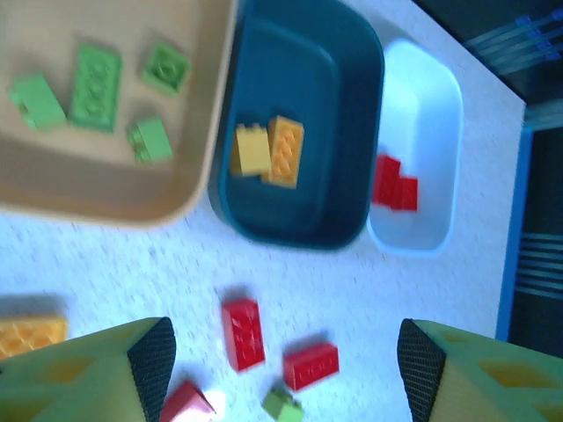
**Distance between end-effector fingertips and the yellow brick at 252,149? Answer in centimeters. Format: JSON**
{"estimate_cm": 24.6}

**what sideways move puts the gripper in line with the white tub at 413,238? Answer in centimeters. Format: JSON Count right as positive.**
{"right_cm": 16.9}

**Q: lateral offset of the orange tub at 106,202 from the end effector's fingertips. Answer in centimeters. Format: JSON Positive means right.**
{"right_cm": -14.9}

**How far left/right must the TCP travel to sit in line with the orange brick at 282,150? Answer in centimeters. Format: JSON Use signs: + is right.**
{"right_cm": -0.5}

